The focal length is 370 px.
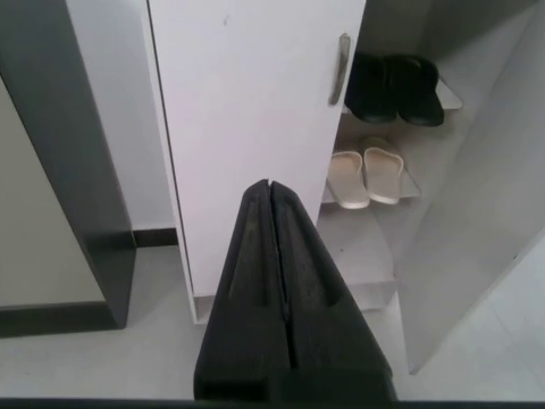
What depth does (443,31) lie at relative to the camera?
0.70m

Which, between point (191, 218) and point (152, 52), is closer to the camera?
point (152, 52)

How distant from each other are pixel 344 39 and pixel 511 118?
291 millimetres

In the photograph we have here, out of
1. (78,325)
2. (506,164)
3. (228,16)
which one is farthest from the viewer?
(78,325)

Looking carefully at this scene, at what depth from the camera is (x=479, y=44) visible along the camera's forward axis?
2.051ft

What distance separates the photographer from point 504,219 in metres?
0.60

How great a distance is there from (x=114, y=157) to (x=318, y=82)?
56.7 centimetres

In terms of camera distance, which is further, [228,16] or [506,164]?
[506,164]

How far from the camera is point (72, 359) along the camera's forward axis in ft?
2.71

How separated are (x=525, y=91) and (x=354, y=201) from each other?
12.19 inches

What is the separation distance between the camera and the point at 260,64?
0.48 meters

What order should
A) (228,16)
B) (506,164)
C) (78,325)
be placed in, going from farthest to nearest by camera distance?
(78,325)
(506,164)
(228,16)

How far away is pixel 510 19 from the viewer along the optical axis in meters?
0.57

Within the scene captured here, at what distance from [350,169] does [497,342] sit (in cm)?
60.5

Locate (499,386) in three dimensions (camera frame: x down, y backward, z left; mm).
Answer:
(426, -905, -525)

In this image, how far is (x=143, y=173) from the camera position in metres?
0.91

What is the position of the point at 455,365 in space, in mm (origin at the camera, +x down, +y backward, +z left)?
(387, -926, -438)

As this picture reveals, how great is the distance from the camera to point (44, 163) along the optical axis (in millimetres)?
527

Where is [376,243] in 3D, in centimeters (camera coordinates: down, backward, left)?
(10.0, -96.6, -25.8)

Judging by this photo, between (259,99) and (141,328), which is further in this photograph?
(141,328)

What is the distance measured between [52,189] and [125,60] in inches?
12.10

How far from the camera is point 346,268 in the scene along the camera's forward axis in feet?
2.97

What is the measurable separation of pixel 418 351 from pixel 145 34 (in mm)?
841
